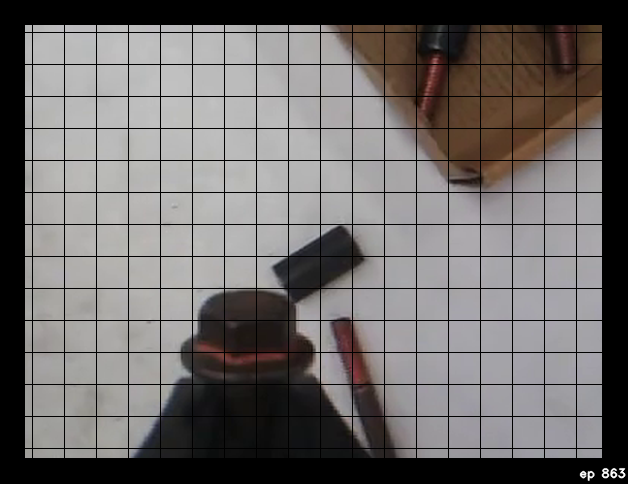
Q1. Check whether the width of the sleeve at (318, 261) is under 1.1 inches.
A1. Yes

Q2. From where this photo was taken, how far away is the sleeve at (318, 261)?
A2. 11 inches

